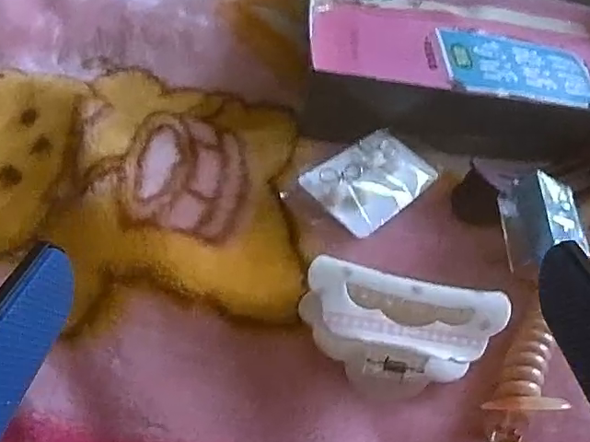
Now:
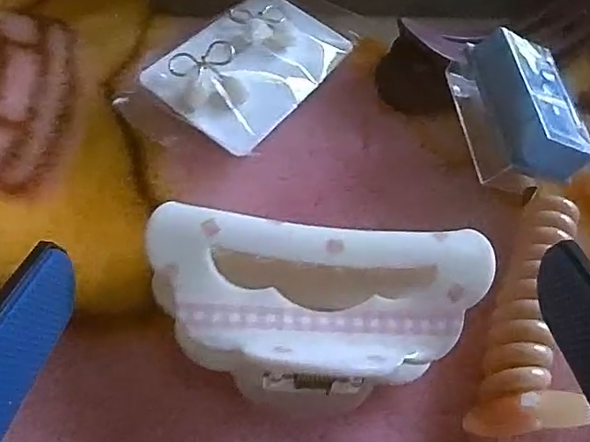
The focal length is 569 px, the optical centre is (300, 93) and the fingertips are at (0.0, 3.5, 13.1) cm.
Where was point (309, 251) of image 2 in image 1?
[401, 290]
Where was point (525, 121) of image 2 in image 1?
[542, 234]
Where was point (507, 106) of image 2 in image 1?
[533, 224]
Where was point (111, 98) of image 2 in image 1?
[276, 191]
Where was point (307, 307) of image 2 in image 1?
[397, 322]
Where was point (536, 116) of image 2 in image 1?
[549, 232]
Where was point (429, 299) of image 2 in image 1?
[468, 327]
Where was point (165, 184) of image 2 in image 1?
[310, 249]
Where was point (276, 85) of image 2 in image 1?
[387, 195]
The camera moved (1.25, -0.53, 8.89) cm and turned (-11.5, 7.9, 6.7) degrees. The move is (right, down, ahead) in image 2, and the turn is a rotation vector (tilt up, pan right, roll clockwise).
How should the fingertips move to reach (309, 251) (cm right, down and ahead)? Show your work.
Match in image 1: (401, 290)
Lens distortion: too large to triangulate
Estimated depth ≈ 11.4 cm
Right of the camera = (x - centre x) · depth / focal length = (309 - 300) · 11.4 / 569 = 0.2 cm
Down from the camera = (y - centre y) · depth / focal length = (251 - 93) · 11.4 / 569 = 3.2 cm
From the fingertips = (right, down, depth) - fingertips = (0.2, 3.2, 11.4) - (0.0, 3.5, 13.1) = (0.2, -0.3, -1.7) cm
Between the fingers? yes
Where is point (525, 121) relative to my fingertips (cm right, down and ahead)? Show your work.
Match in image 1: (542, 234)
Lens distortion: too large to triangulate
Estimated depth ≈ 14.2 cm
Right of the camera ≈ 5.9 cm
Down from the camera ≈ 0.7 cm
From the fingertips = (right, down, depth) - fingertips = (5.9, 0.7, 14.2) - (0.0, 3.5, 13.1) = (5.9, -2.8, 1.1) cm
Between the fingers? no
